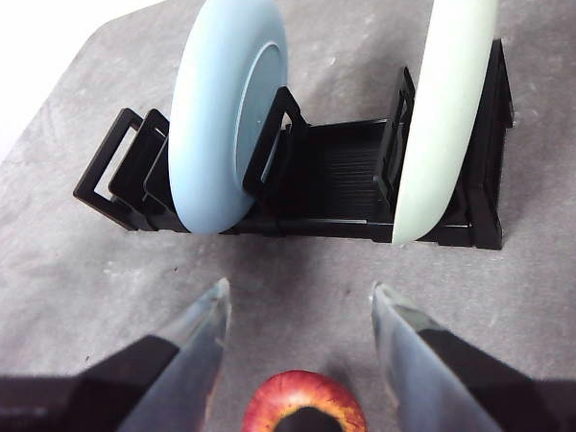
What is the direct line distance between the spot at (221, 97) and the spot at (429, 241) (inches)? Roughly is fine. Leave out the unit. 7
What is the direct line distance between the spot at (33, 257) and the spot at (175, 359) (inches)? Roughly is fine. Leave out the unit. 23
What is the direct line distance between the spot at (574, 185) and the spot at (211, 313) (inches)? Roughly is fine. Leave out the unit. 11
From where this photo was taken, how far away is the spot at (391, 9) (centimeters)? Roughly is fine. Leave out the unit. 48
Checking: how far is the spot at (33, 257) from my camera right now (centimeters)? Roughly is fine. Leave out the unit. 58
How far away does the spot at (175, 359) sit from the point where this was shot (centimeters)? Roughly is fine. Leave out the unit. 9
